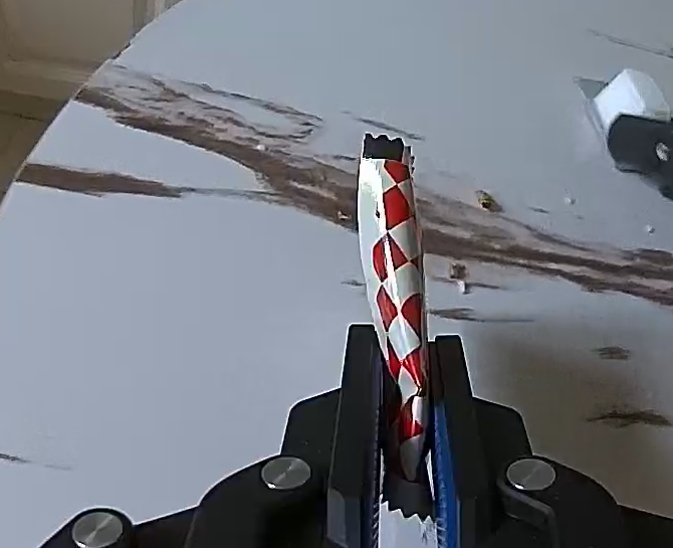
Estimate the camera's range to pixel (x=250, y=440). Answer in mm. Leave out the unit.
148
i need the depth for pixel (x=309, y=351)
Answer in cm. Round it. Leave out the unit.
16
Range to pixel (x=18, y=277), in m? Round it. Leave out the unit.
0.16
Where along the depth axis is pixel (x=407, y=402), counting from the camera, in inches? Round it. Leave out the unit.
4
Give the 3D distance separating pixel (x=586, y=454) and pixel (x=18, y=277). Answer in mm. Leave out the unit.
160
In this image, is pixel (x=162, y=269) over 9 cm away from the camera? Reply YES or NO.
YES
